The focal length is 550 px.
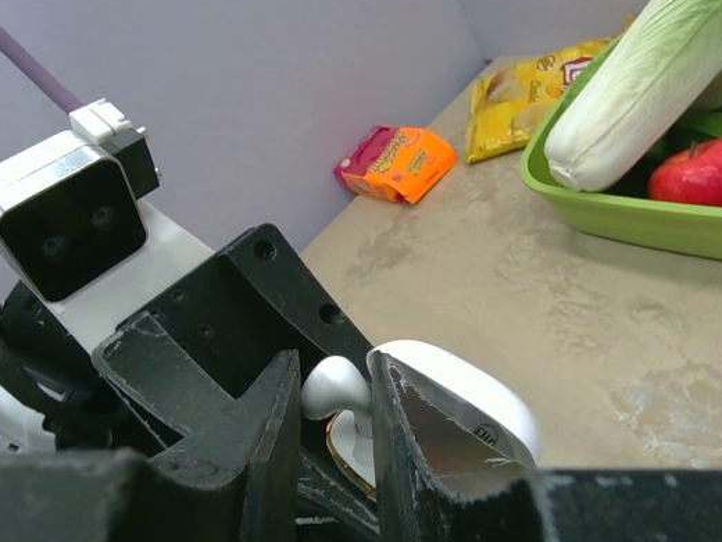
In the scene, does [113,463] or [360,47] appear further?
[360,47]

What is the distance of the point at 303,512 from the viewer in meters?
0.155

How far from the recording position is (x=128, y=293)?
0.189 meters

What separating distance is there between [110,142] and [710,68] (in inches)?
17.87

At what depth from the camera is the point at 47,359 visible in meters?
0.227

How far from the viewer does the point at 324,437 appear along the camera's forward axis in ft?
0.515

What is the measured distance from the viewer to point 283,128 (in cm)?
77.7

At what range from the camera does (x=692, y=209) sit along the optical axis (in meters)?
0.406

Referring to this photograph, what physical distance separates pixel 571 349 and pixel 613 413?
0.070 meters

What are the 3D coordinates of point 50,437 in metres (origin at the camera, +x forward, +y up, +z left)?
(0.276, -0.087, 0.163)

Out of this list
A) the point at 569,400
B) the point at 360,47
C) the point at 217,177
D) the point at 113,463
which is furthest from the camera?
the point at 360,47

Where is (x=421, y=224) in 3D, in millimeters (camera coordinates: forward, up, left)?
(697, 58, -76)

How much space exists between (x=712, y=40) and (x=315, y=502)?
465 mm

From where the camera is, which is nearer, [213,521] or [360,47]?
[213,521]

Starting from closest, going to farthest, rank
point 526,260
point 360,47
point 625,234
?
point 625,234
point 526,260
point 360,47

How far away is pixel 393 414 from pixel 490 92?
742 mm

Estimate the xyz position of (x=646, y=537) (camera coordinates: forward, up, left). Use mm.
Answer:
(31, -15, -16)

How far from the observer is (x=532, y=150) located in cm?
54.8

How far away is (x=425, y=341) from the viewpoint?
0.559m

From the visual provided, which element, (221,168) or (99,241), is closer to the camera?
(99,241)

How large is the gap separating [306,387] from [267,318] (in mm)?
47

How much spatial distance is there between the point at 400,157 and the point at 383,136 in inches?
3.38

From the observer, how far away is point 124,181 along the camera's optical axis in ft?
0.570
